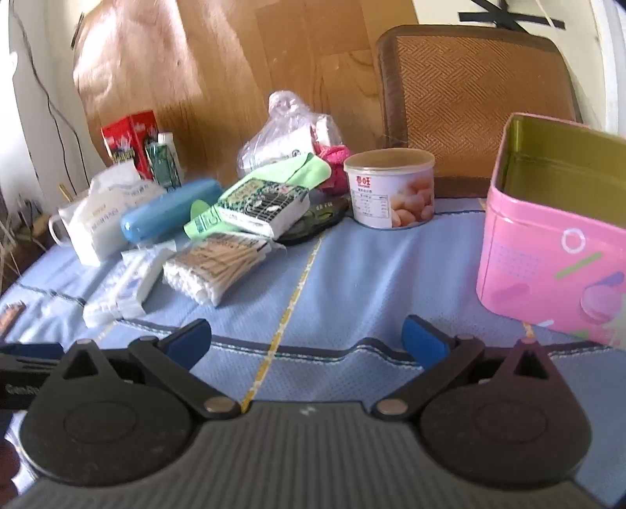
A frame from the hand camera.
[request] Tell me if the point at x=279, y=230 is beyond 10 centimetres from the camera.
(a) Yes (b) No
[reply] (a)
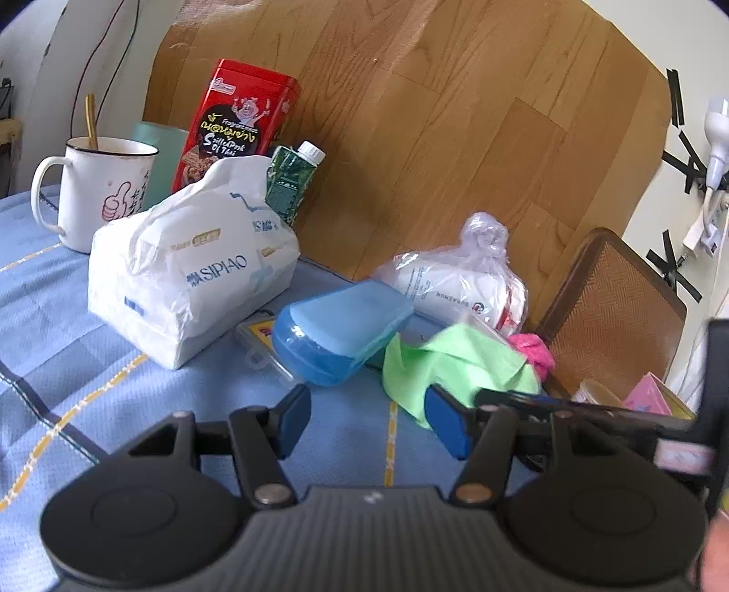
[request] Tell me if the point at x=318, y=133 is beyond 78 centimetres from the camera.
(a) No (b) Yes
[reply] (a)
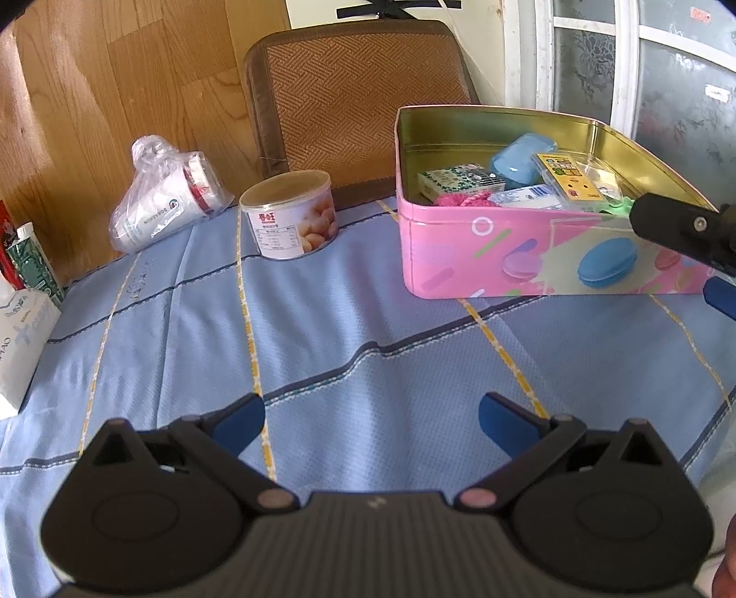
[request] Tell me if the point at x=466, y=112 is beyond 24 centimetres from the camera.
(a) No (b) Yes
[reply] (b)
